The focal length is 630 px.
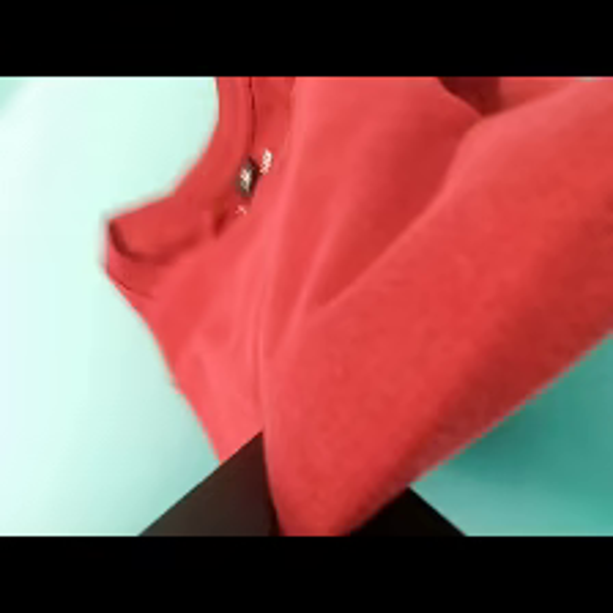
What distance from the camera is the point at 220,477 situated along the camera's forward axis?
0.126 m

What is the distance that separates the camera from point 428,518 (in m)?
0.107

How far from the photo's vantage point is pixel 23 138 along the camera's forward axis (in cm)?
55.5

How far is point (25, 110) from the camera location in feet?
1.840

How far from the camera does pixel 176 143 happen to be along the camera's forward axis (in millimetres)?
450

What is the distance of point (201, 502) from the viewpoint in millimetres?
117

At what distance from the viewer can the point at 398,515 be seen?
0.357ft

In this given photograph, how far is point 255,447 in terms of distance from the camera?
14.4 cm

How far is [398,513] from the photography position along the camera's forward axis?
11.0 cm
